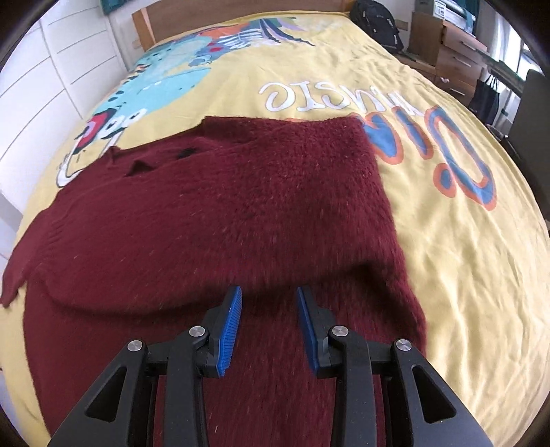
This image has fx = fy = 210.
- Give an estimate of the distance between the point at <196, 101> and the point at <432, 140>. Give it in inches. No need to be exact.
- About 15 inches.
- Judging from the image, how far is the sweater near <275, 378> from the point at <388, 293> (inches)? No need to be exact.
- About 4 inches.
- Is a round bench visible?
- No.
